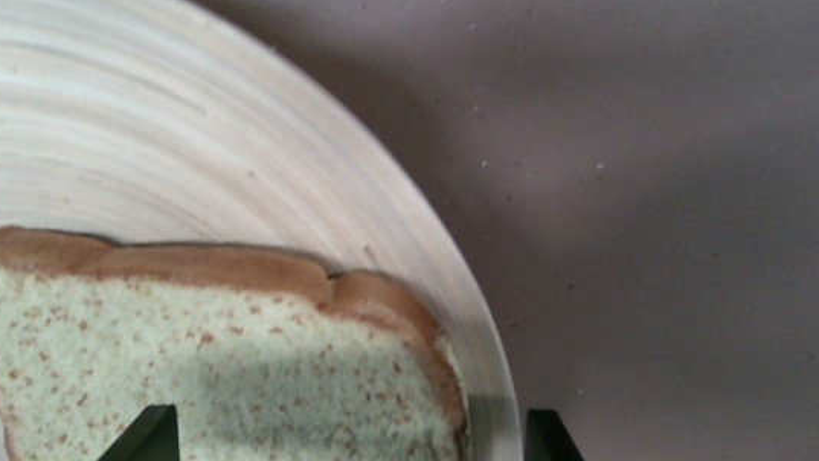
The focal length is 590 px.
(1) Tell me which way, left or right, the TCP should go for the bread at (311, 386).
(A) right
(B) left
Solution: B
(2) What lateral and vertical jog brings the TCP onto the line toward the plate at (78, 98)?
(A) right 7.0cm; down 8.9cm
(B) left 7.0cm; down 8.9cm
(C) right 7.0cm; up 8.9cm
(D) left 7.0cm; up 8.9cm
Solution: D
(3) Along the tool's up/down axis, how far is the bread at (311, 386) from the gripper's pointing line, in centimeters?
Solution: Up 1.4cm
